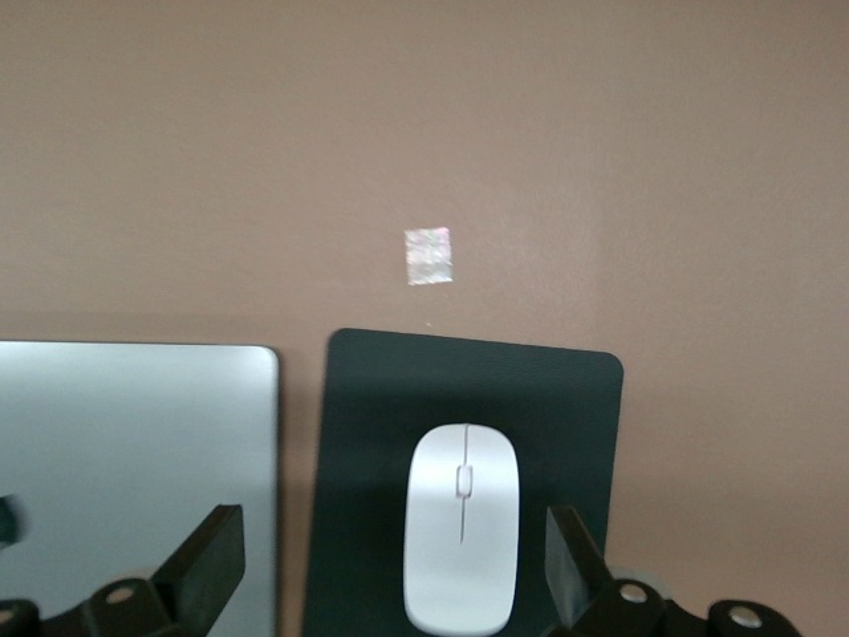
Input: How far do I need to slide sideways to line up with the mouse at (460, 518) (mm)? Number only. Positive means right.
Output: +28
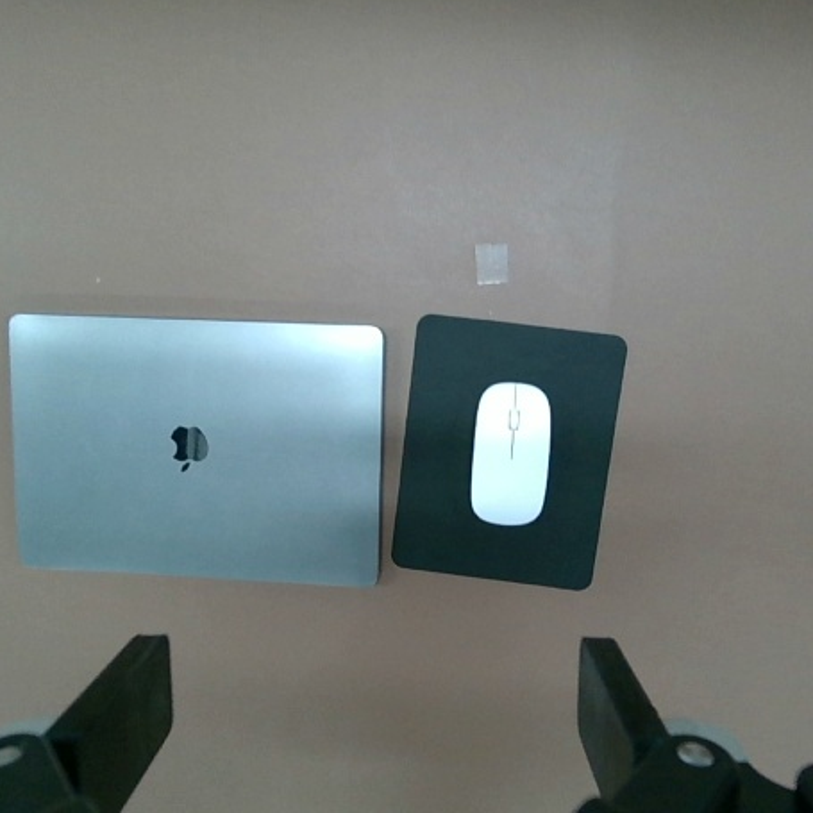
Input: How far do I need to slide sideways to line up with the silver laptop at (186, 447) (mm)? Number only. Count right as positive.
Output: -177
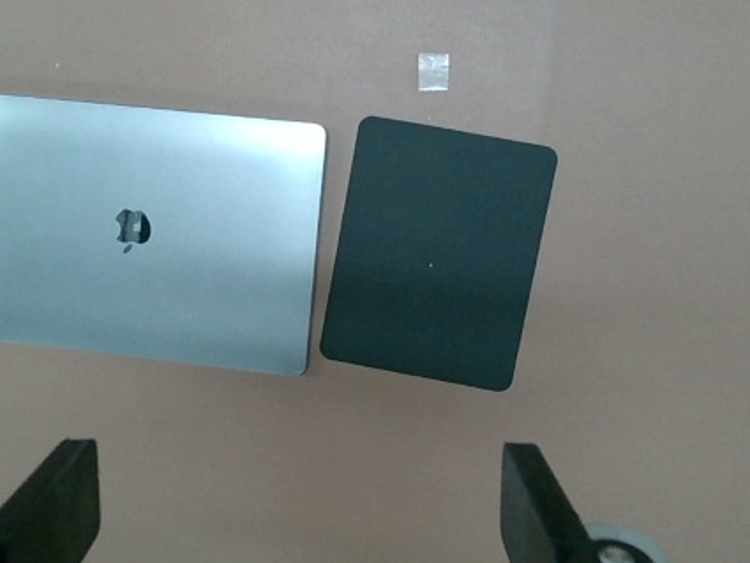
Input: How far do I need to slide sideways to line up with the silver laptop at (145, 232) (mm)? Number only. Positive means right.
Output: -155
